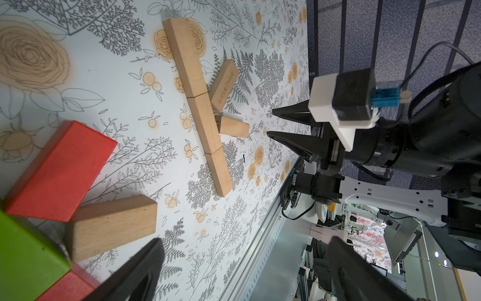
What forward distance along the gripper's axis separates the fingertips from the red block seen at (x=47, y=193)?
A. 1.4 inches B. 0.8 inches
B
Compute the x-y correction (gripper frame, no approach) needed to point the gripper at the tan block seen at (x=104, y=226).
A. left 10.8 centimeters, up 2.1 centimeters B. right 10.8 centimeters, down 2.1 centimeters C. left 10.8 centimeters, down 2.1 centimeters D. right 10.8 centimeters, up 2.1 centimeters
C
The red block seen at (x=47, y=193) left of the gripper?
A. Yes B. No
A
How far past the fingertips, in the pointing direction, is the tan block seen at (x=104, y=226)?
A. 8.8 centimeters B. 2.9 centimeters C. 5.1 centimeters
B
